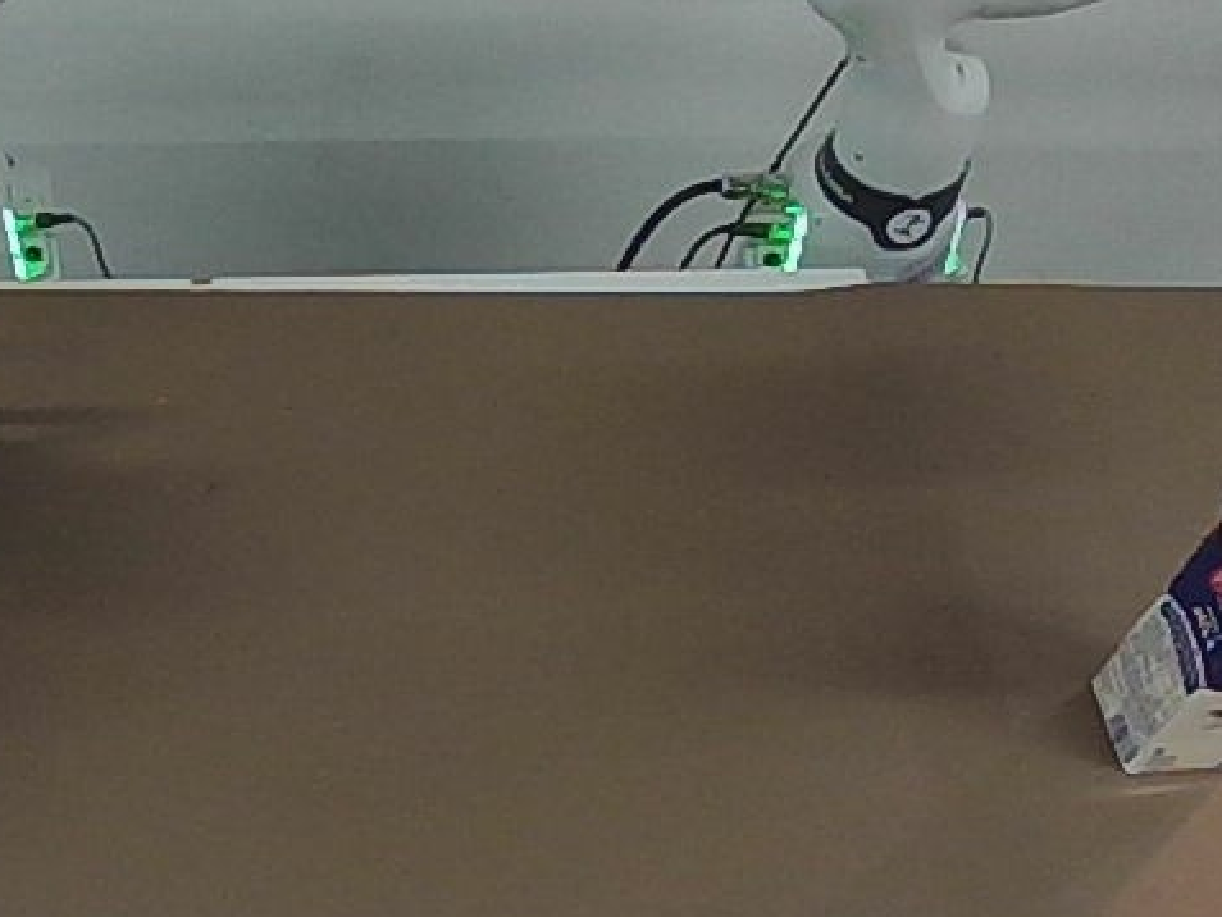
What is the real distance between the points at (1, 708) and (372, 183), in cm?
112.0
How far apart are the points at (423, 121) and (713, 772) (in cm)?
111.8
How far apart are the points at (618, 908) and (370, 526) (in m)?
0.327
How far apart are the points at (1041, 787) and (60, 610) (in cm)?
65.0
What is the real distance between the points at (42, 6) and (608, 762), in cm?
117.3
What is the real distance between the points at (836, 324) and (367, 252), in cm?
92.4
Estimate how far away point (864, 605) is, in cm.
107.9
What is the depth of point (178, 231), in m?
1.995
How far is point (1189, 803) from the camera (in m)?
0.989
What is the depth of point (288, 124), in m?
1.864
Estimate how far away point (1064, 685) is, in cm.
103.5
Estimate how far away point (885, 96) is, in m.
1.225
